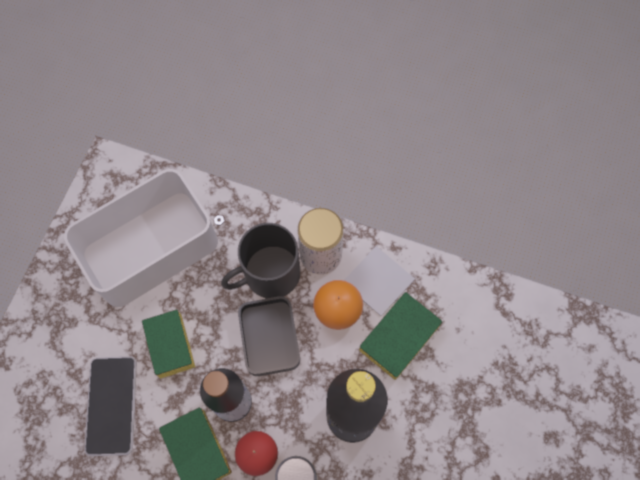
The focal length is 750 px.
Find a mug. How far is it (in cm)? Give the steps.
Location: (267, 260)
Edges: (254, 292), (284, 227)
Size in the image = sqrt((284 - 254)^2 + (292 - 227)^2) = 72 px
Real size ≈ 11.0 cm
Distance from the camera = focal length * real size / size in the image = 750 * 11.0 / 72 = 114.6 cm
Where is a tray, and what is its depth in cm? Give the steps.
Location: (268, 336)
Edges: (262, 299), (274, 373)
Size in the image = sqrt((274 - 262)^2 + (373 - 299)^2) = 75 px
Real size ≈ 11.6 cm
Distance from the camera = focal length * real size / size in the image = 750 * 11.6 / 75 = 116.0 cm
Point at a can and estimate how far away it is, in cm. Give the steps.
Location: (320, 240)
Edges: (298, 241), (342, 241)
Size in the image = 342 - 298 = 44 px
Real size ≈ 6.2 cm
Distance from the camera = focal length * real size / size in the image = 750 * 6.2 / 44 = 105.7 cm
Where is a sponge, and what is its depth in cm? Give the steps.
Location: (195, 447)
Edges: (172, 459), (217, 439)
Size in the image = sqrt((217 - 172)^2 + (459 - 439)^2) = 49 px
Real size ≈ 6.7 cm
Distance from the camera = focal length * real size / size in the image = 750 * 6.7 / 49 = 102.6 cm
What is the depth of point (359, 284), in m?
1.16
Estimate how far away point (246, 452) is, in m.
1.03
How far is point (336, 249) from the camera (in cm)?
108.0
